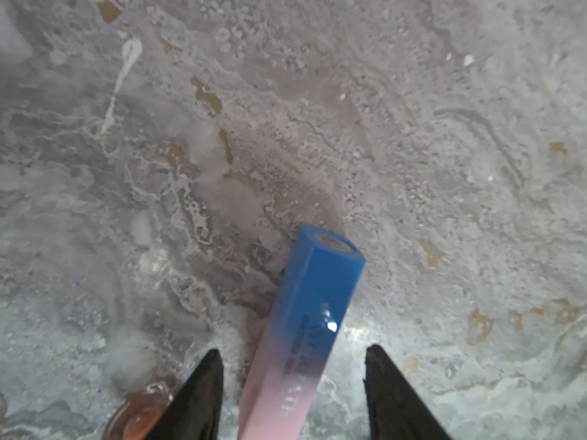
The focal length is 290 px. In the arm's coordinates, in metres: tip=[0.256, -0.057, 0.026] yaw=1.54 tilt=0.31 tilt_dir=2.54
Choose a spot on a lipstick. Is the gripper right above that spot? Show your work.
Lipstick: pixel (313, 296)
Where the gripper would land: (294, 358)
Offset right in the image ≈ 0.005 m
Offset up in the image ≈ 0.023 m
Image right, in the arm's axes = (cos(yaw), sin(yaw)) = (cos(1.54), sin(1.54)) = (0.031, 1.000)
Image up, in the arm's axes = (-sin(yaw), cos(yaw)) = (-1.000, 0.031)
Move = offset right × image right + offset up × image up = 0.005 × (0.031, 1.000) + 0.023 × (-1.000, 0.031) = (-0.023, 0.006) m
Goal = tip + move = (0.256, -0.057) + (-0.023, 0.006) = (0.233, -0.051) m
Distance to move = √((-0.023)² + 0.006²) = 0.024 m
Lined up (within 0.02 m)? 0.024 ≥ 0.02, so no
